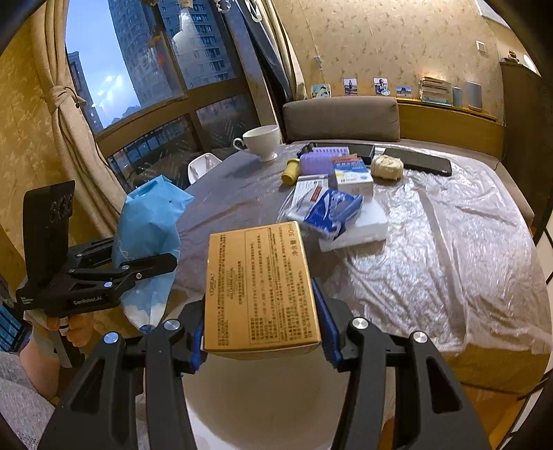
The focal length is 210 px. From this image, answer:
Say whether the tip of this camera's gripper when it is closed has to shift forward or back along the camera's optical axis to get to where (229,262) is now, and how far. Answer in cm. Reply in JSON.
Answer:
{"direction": "back", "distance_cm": 3.3}

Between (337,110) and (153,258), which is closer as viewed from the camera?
(153,258)

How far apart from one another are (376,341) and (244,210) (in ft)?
0.95

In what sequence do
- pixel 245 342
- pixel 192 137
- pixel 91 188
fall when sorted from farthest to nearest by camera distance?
1. pixel 192 137
2. pixel 91 188
3. pixel 245 342

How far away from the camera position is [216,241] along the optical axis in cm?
10.5

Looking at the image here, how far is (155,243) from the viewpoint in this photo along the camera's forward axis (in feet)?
0.56

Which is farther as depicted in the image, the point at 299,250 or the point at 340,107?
the point at 340,107

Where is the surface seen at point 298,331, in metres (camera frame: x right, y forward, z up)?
(0.012, 0.076, -0.038)

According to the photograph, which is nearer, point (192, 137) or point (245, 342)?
point (245, 342)

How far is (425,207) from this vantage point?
0.737ft

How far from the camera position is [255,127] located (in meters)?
1.75

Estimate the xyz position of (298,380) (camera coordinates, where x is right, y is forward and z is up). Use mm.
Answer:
(25, 134, -114)

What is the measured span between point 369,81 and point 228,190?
1691 mm

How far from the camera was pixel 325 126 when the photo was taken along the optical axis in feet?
4.84

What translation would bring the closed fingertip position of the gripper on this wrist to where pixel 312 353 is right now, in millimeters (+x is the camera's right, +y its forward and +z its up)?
(36, 20, -60)

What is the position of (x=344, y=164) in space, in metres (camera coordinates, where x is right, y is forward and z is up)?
(0.108, 0.272, 0.095)

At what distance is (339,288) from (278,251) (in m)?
0.12

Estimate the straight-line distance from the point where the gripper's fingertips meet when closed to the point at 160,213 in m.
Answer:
0.11

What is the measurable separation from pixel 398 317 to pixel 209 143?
1527 mm

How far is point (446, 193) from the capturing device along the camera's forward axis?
0.23 m

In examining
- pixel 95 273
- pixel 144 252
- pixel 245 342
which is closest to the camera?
pixel 245 342

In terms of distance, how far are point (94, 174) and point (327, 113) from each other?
5.070 feet

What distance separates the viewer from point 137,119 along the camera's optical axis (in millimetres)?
880

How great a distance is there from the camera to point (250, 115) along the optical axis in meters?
1.67

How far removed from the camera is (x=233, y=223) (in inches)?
12.47

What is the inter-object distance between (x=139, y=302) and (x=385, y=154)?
1.485 ft

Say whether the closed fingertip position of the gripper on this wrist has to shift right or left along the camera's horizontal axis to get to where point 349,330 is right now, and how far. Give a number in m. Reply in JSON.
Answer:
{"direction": "right", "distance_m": 0.031}
